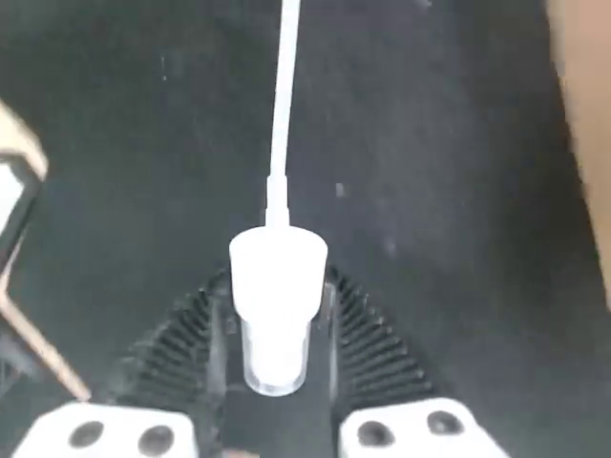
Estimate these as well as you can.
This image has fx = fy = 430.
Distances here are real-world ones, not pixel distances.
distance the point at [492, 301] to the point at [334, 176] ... 7.7 cm
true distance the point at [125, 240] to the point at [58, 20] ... 6.8 cm
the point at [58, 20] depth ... 11.9 cm
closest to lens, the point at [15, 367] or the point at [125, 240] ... The point at [125, 240]
